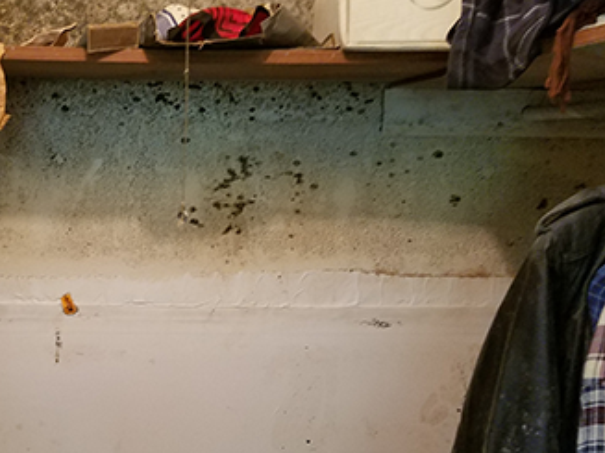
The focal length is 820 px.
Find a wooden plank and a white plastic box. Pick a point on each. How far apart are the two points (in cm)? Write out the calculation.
Wooden plank: pixel (219, 65), depth ≈ 127.9 cm
White plastic box: pixel (395, 2), depth ≈ 121.6 cm
Gap in the image plane ≈ 27.1 cm
Depth gap = 127.9 - 121.6 = 6.3 cm
Total distance = sqrt(gap in the image plane^2 + depth gap^2) = sqrt(27.1^2 + 6.3^2) = 27.8 cm
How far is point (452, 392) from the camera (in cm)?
156.6
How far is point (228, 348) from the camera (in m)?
1.529
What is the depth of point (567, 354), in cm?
116.4
